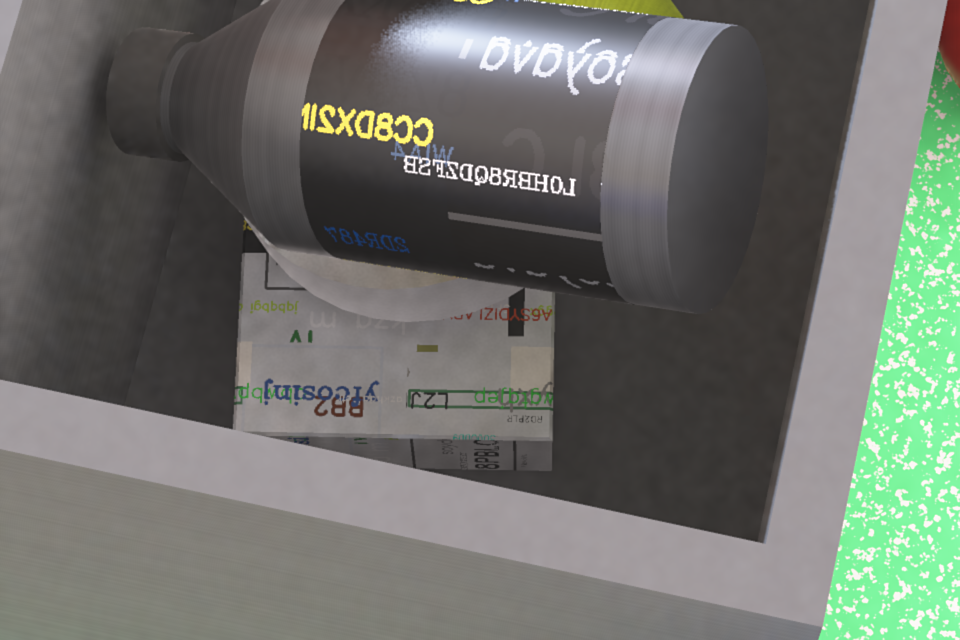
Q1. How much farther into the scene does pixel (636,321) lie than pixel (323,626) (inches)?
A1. About 6.2 inches.

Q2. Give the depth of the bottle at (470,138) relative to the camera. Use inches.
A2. About 27.5 inches.

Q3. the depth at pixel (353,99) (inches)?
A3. About 27.9 inches.

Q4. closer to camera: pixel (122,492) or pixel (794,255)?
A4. Pixel (122,492).

